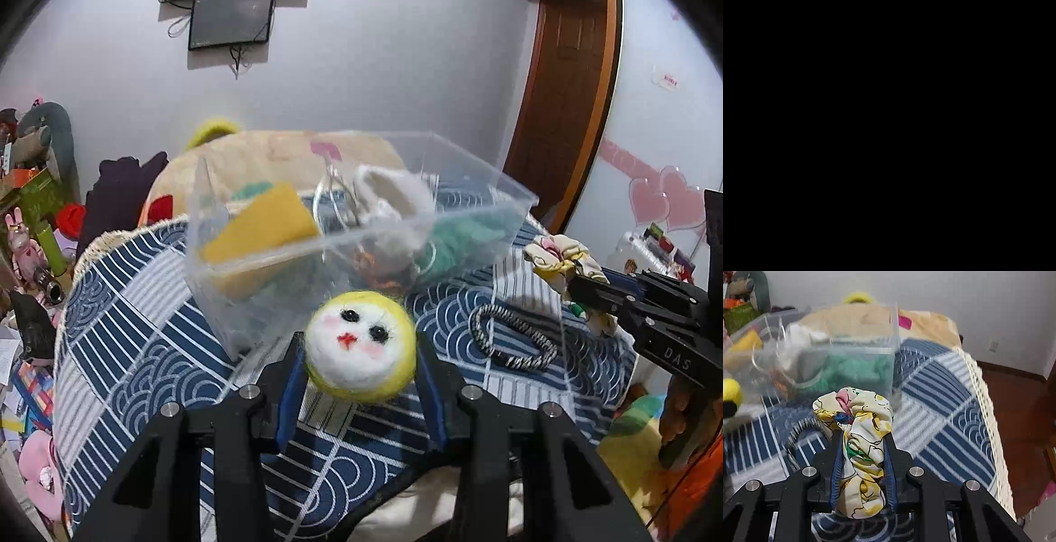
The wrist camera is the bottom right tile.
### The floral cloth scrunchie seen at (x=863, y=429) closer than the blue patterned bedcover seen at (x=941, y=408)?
Yes.

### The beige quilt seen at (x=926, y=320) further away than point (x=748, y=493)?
Yes.

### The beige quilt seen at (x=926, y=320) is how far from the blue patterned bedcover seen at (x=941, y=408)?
About 670 millimeters.

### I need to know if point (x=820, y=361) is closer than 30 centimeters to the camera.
Yes.

